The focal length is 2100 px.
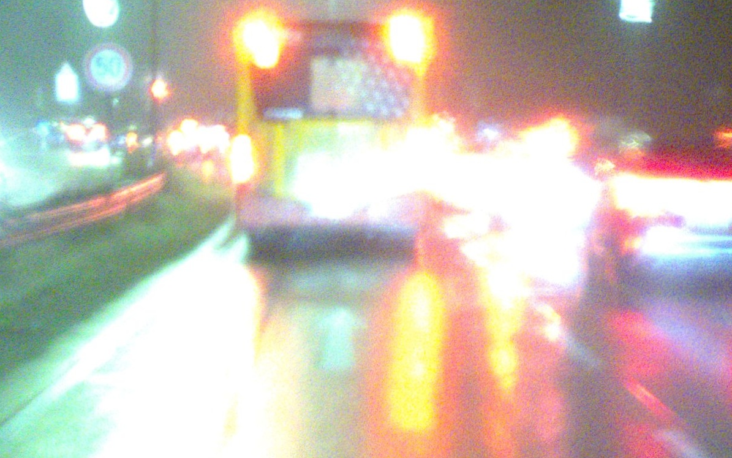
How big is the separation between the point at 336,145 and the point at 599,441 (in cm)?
1614

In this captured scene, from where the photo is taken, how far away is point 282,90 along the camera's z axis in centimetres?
2699

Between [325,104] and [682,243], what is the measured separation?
24.7 ft

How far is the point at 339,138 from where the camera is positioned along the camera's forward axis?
27007 millimetres

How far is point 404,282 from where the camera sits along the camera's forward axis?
27185mm

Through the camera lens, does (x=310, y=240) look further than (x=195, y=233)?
No

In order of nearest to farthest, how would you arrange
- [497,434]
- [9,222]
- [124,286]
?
[497,434] < [9,222] < [124,286]

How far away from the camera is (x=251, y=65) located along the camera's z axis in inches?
1307

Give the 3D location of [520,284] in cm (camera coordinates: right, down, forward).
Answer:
(251, 90, 3397)

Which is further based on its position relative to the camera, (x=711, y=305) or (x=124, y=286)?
(x=124, y=286)

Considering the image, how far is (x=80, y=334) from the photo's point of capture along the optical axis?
658 inches

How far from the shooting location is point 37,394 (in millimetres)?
12876

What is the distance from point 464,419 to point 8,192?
689cm

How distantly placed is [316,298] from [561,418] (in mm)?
15099

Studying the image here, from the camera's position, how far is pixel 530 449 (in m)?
10.6

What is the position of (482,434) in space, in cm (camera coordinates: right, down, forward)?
(63, 110, 1138)

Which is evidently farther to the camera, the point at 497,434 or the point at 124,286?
the point at 124,286

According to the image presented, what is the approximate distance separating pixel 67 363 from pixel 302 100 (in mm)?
12559

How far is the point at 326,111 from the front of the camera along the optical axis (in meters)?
27.0

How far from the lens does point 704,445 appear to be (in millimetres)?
11061

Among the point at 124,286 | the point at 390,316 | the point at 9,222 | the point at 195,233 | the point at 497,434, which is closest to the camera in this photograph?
the point at 497,434

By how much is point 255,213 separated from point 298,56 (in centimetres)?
208

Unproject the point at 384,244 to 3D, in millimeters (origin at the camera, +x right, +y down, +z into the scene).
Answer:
(240, 196, 27255)
